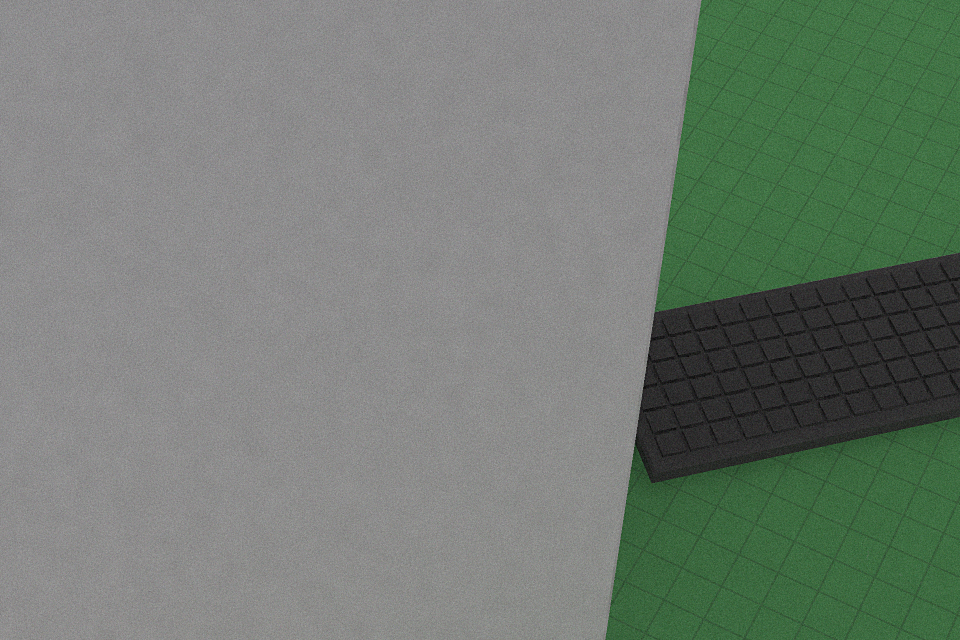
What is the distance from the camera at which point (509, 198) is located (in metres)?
0.517

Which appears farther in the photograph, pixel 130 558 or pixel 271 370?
pixel 130 558

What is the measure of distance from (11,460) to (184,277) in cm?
9.6

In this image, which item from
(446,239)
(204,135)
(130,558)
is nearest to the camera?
(204,135)

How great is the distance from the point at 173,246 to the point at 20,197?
4.9 cm

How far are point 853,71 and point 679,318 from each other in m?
0.326

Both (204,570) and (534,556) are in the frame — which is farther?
(534,556)

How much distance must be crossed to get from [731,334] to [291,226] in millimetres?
674

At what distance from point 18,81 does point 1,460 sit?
158 mm

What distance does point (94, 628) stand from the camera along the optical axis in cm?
63.0

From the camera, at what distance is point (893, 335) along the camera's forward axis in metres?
1.137

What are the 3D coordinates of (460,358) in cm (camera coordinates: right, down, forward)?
(-0.7, 1.3, 56.9)

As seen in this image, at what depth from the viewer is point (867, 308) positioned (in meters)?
1.151

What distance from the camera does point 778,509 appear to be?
1.060 m

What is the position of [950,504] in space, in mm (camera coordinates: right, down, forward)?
(301, 118, 1065)

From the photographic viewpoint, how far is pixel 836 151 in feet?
4.198

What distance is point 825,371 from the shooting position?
3.653ft

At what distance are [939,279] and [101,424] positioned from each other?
0.772 metres

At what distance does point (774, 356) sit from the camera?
112.1cm

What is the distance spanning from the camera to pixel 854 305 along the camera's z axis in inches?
45.39

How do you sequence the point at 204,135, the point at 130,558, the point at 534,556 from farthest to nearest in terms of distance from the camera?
1. the point at 534,556
2. the point at 130,558
3. the point at 204,135

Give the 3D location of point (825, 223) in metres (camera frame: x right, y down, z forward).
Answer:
(0.255, -0.071, 1.228)
